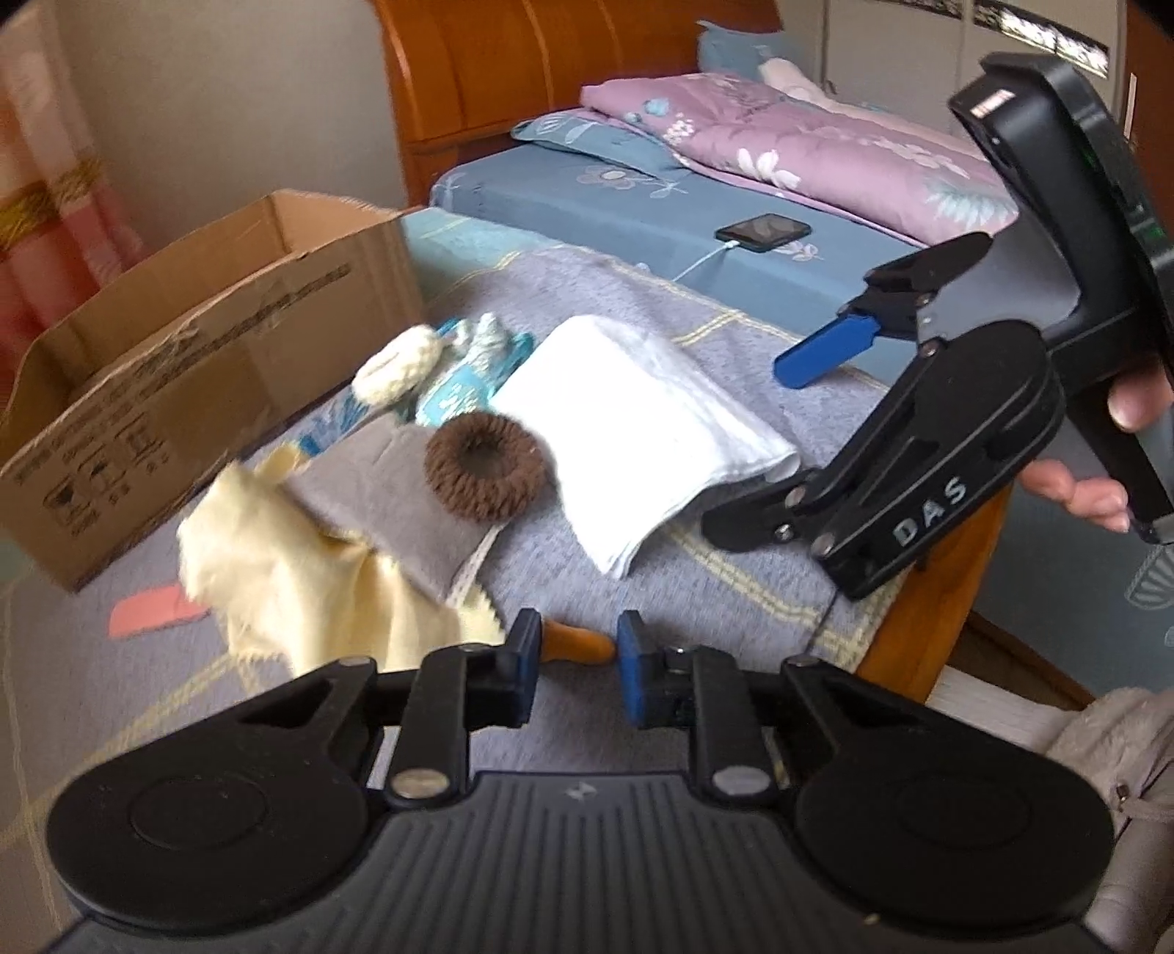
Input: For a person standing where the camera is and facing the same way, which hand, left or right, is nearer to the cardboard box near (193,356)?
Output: Left.
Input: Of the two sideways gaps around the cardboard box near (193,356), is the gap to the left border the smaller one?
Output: Yes.
